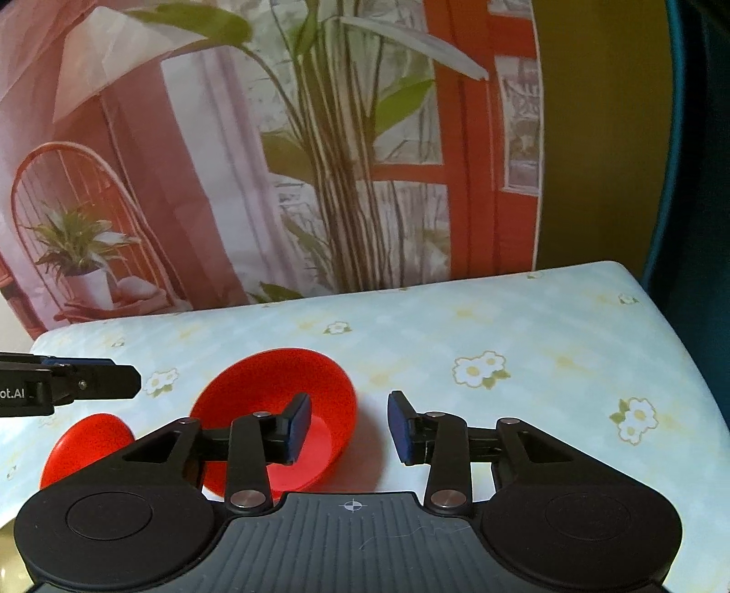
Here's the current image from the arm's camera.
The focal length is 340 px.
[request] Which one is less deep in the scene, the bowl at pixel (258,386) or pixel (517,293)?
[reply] Closer: the bowl at pixel (258,386)
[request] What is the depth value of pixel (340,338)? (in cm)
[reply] Roughly 32.4 centimetres from the viewpoint.
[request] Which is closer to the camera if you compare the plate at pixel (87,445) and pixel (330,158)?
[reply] The plate at pixel (87,445), it seems.
